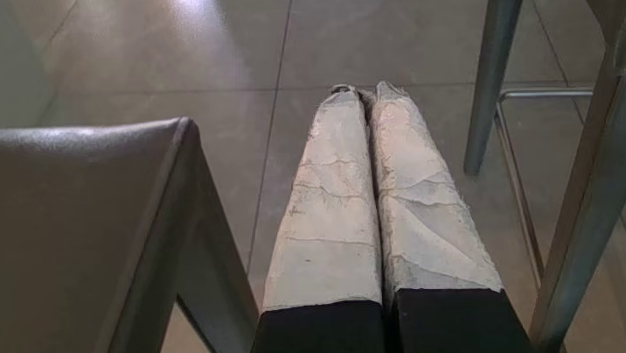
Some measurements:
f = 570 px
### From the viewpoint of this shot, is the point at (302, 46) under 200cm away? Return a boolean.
True

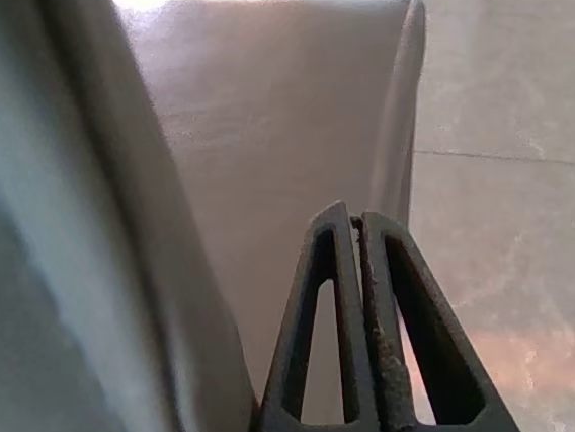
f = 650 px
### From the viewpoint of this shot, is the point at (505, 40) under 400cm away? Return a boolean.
True

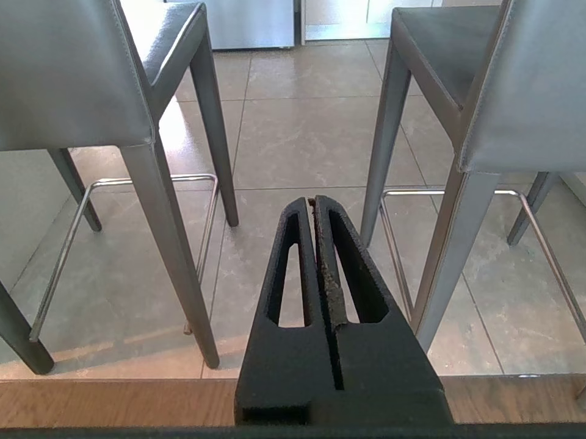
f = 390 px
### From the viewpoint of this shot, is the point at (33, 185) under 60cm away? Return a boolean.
False

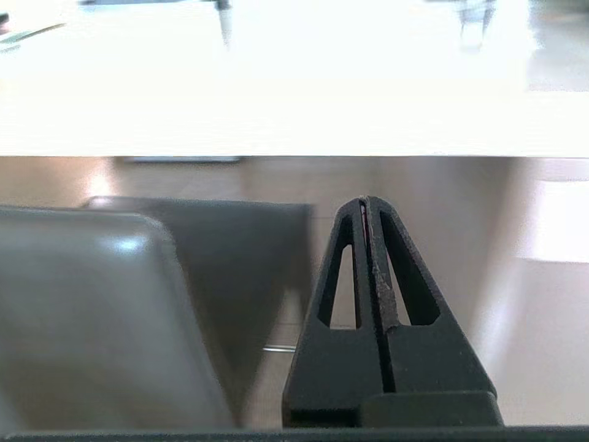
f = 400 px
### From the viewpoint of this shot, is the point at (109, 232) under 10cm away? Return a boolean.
False

